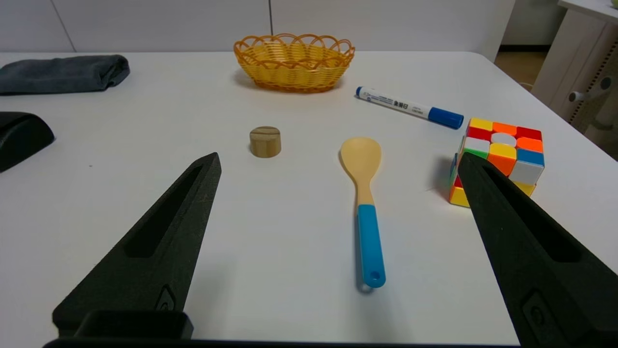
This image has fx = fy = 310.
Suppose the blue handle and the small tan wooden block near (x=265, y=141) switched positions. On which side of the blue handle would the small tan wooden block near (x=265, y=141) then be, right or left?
Right.
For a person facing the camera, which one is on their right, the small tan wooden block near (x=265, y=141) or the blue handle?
The small tan wooden block.
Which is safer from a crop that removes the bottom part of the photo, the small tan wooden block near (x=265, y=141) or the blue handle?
The small tan wooden block.
